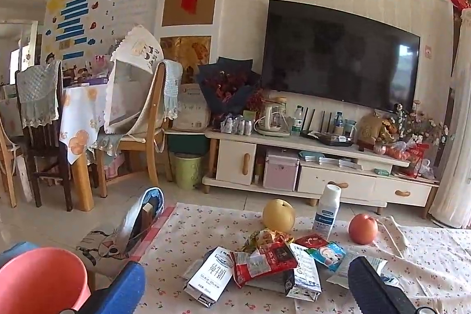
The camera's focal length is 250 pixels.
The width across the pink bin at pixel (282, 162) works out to 21 cm.
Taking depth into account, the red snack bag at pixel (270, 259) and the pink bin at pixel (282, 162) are 120 cm apart.
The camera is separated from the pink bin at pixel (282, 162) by 159 cm.
